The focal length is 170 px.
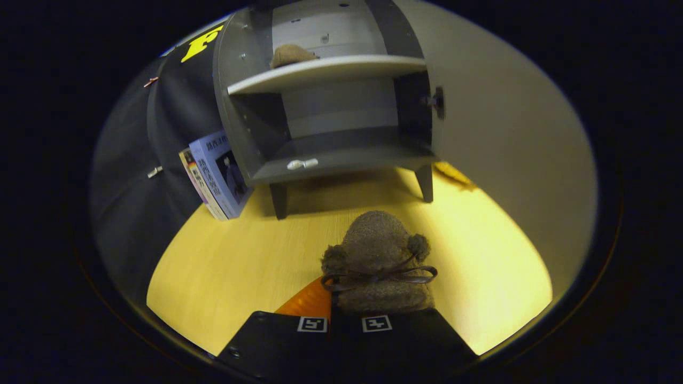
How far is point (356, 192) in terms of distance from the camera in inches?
16.88

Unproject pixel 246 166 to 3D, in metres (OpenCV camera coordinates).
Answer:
(-0.177, -0.056, 0.290)

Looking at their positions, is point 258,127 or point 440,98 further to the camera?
point 258,127

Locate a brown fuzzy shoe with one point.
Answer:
(378, 261)

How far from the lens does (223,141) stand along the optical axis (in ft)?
1.223

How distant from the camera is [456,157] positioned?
0.213 metres

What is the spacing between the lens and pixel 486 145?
0.142 meters

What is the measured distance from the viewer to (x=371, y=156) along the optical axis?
301mm

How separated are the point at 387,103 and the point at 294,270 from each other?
21.53 inches

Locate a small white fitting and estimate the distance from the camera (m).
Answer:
[302,164], 0.316 m

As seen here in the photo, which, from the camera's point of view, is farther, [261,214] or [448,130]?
[261,214]

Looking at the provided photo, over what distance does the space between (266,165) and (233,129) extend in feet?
0.396

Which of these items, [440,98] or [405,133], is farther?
[405,133]

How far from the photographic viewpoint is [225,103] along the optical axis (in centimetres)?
21.3

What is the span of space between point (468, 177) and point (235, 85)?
40.1 cm

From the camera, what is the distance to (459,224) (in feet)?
0.927

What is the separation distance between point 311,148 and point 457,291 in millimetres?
431

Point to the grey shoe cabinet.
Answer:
[325,155]

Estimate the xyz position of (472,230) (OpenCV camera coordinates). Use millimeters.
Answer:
(252, 82, 262)

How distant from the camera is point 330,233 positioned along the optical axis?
0.322m
